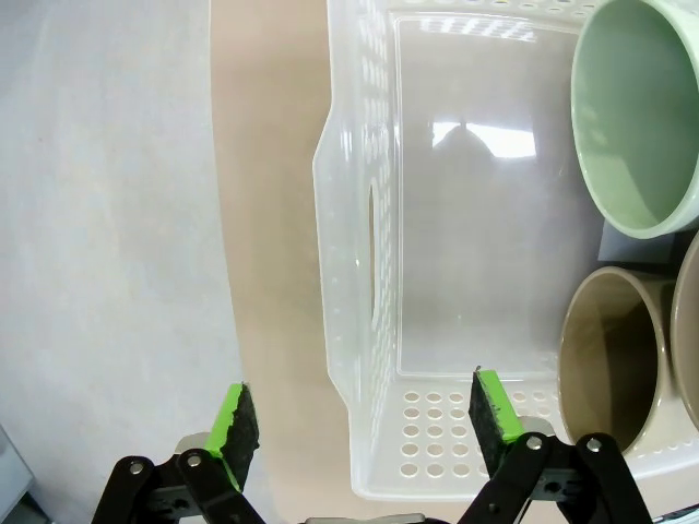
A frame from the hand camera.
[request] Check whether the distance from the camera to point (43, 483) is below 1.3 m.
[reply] No.
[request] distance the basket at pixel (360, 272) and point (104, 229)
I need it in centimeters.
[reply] 113.3 cm.
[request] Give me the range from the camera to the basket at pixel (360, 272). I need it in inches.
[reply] 4.7 in.
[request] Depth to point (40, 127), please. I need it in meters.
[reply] 0.909 m.
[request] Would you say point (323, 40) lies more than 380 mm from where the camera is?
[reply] No.
